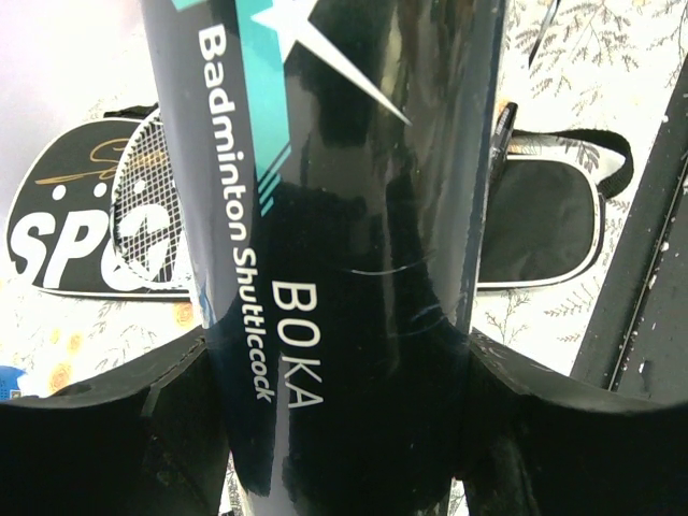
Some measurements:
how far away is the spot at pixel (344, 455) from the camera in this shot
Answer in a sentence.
From the lens, the spot at pixel (344, 455) is about 3.3 inches away.
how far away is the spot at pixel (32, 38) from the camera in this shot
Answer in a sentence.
From the lens, the spot at pixel (32, 38) is about 21.8 inches away.
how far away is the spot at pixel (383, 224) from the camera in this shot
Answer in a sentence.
From the lens, the spot at pixel (383, 224) is about 2.7 inches away.
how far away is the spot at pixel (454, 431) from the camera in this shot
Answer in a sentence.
From the lens, the spot at pixel (454, 431) is about 3.9 inches away.
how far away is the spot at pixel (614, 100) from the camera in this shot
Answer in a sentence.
From the lens, the spot at pixel (614, 100) is about 12.8 inches away.
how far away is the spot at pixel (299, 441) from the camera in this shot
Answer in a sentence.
From the lens, the spot at pixel (299, 441) is about 3.3 inches away.
